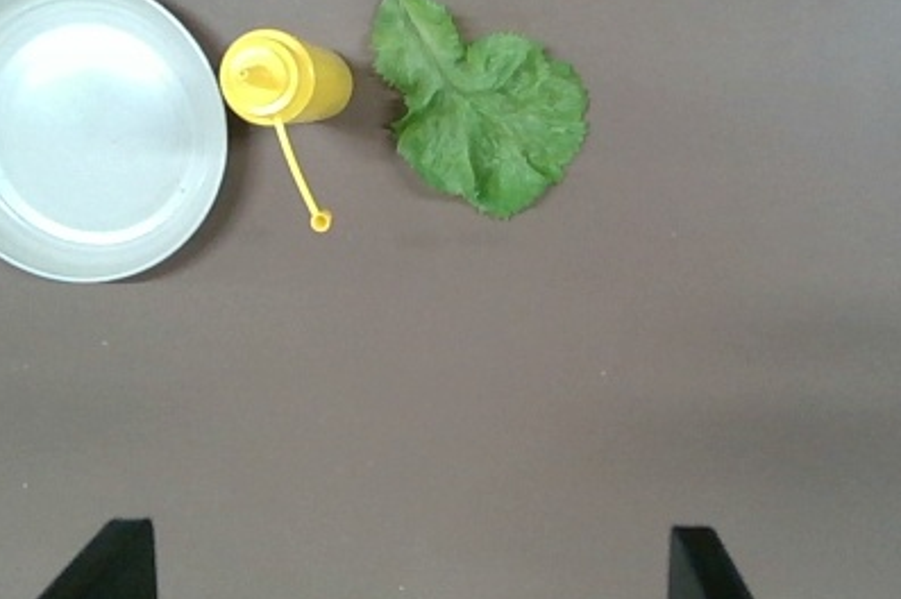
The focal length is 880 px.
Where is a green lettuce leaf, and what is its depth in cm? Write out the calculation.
Position in the image: (495, 125)
Edge pixels: (376, 55), (571, 162)
Apparent size = sqrt((571 - 376)^2 + (162 - 55)^2) = 222 px
Real size ≈ 14.4 cm
Depth = focal length * real size / apparent size = 880 * 14.4 / 222 = 57.1 cm
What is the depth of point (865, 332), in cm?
59.2
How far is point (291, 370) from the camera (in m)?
0.607
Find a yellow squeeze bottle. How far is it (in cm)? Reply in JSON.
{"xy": [282, 80], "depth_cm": 43.1}
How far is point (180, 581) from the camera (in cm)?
63.3
